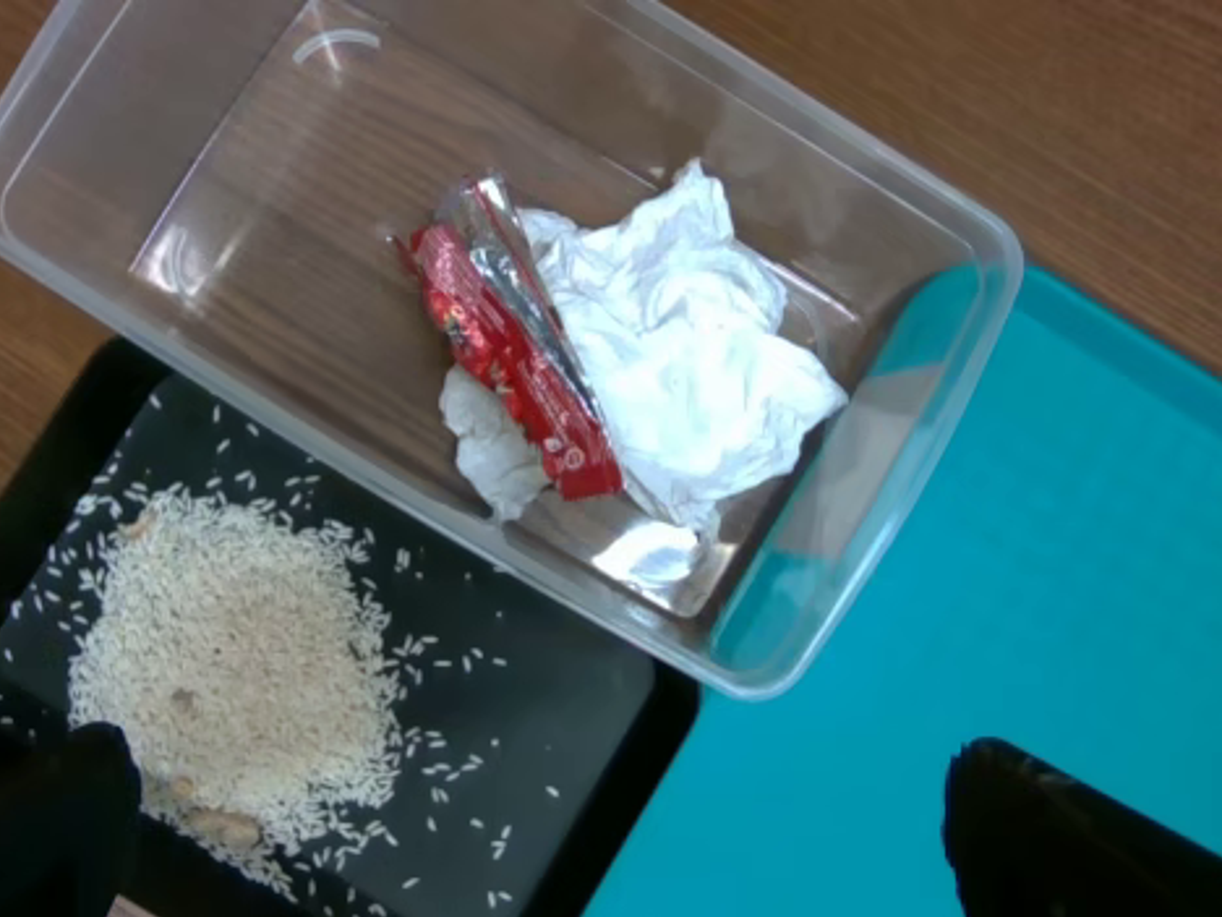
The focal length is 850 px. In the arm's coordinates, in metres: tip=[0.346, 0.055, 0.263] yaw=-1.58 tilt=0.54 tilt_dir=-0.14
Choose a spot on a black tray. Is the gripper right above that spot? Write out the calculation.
Black tray: at (575, 683)
Going straight down, the gripper lands at: (496, 600)
Offset right in the picture ~ 0.034 m
Offset up in the picture ~ -0.036 m
Picture right, in the arm's axes = (cos(yaw), sin(yaw)) = (cos(-1.58), sin(-1.58)) = (-0.009, -1.000)
Picture up, in the arm's axes = (-sin(yaw), cos(yaw)) = (1.000, -0.009)
Move = offset right * picture right + offset up * picture up = 0.034 * (-0.009, -1.000) + (-0.036) * (1.000, -0.009) = (-0.036, -0.034) m
New position = tip + move = (0.346, 0.055) + (-0.036, -0.034) = (0.310, 0.021) m
Distance to move = sqrt((-0.036)**2 + (-0.034)**2) = 0.050 m
Lined up (within 0.02 m)? 0.050 >= 0.02, so no
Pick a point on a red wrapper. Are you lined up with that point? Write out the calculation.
Red wrapper: at (466, 252)
Going straight down, the gripper lands at: (496, 600)
Offset right in the picture ~ -0.014 m
Offset up in the picture ~ 0.134 m
Picture right, in the arm's axes = (cos(yaw), sin(yaw)) = (cos(-1.58), sin(-1.58)) = (-0.009, -1.000)
Picture up, in the arm's axes = (-sin(yaw), cos(yaw)) = (1.000, -0.009)
Move = offset right * picture right + offset up * picture up = -0.014 * (-0.009, -1.000) + 0.134 * (1.000, -0.009) = (0.134, 0.013) m
New position = tip + move = (0.346, 0.055) + (0.134, 0.013) = (0.480, 0.068) m
Distance to move = sqrt(0.134**2 + 0.013**2) = 0.135 m
Lined up (within 0.02 m)? 0.135 >= 0.02, so no
